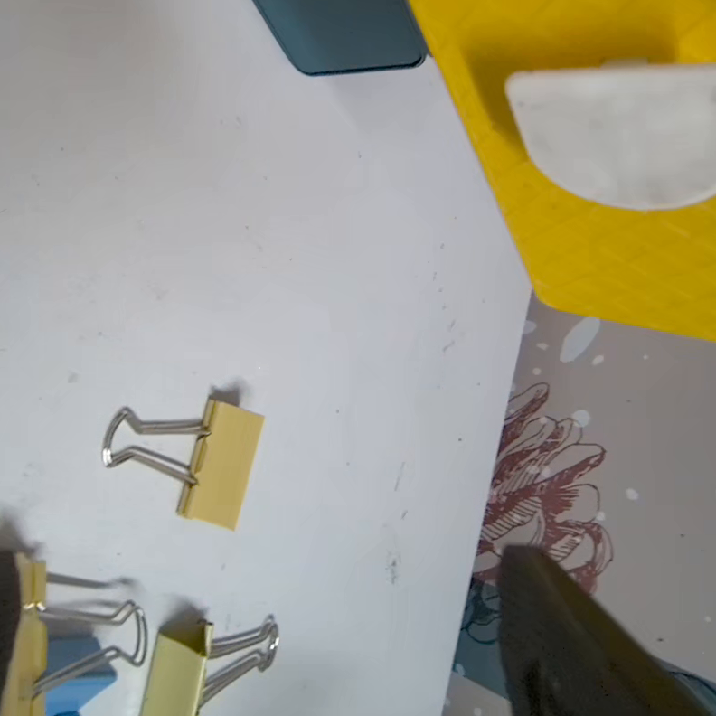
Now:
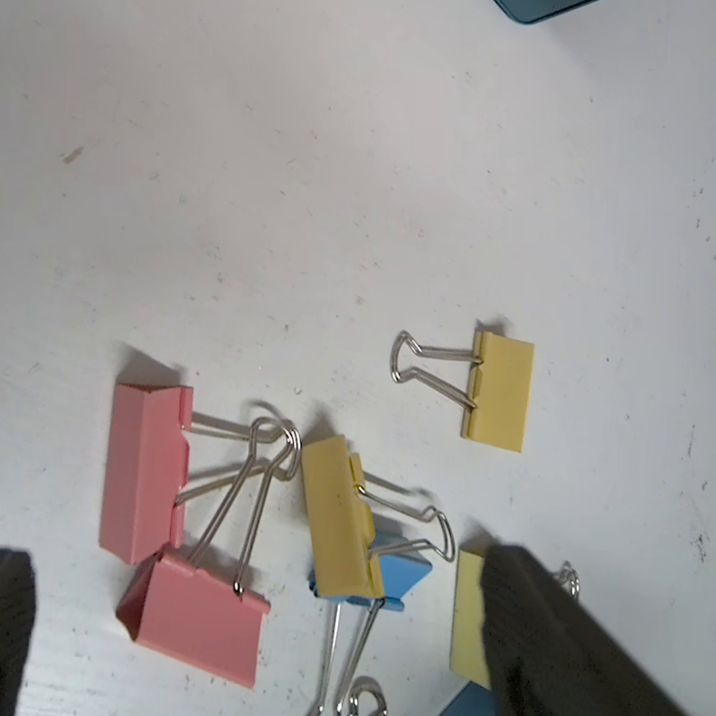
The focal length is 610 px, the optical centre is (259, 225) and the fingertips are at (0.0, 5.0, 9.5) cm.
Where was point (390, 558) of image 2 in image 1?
[63, 686]
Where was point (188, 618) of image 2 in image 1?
out of view
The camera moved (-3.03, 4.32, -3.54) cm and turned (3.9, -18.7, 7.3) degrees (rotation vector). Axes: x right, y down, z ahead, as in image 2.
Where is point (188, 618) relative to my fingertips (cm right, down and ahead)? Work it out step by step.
Match in image 1: out of view, so can't triangulate
Depth by eye: about 20.7 cm
Right of the camera: about -2.4 cm
Down from the camera: about 12.5 cm
From the fingertips = (right, down, depth) - fingertips = (-2.4, 12.5, 20.7) - (0.0, 5.0, 9.5) = (-2.4, 7.5, 11.2) cm
Between the fingers? no
